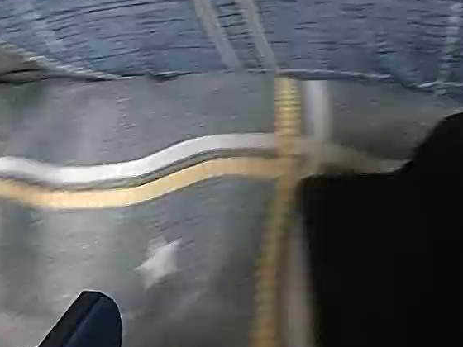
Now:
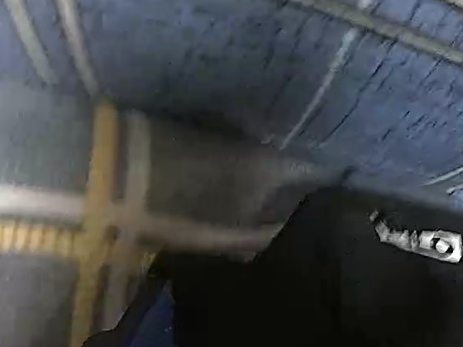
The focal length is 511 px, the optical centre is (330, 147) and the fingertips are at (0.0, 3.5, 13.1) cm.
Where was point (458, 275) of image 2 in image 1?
out of view
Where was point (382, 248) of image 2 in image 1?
out of view
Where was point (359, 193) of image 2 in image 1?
out of view
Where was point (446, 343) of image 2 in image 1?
out of view
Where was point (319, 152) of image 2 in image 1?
out of view
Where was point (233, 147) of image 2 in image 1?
[399, 94]
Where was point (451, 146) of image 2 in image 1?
out of view
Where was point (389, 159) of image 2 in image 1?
out of view
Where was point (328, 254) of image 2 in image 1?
out of view
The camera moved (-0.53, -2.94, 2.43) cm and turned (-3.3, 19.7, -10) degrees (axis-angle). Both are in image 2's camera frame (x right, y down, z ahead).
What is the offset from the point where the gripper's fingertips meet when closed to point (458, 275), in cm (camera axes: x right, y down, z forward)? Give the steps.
In image 1: out of view, so can't triangulate
Depth by eye ≈ 15.5 cm
Right of the camera ≈ 4.1 cm
Down from the camera ≈ 4.1 cm
From the fingertips = (right, down, depth) − fingertips = (4.1, 4.1, 15.5) − (0.0, 3.5, 13.1) = (4.1, 0.6, 2.4) cm
Between the fingers? no
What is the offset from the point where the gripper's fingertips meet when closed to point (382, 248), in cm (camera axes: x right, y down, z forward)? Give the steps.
In image 1: out of view, so can't triangulate
Depth by eye ≈ 14.6 cm
Right of the camera = (x − centre x) × depth / focal length = (382 − 330) × 14.6 / 511 = 1.5 cm
Down from the camera = (y − centre y) × depth / focal length = (248 − 147) × 14.6 / 511 = 2.9 cm
From the fingertips = (right, down, depth) − fingertips = (1.5, 2.9, 14.6) − (0.0, 3.5, 13.1) = (1.5, -0.6, 1.5) cm
Between the fingers? no
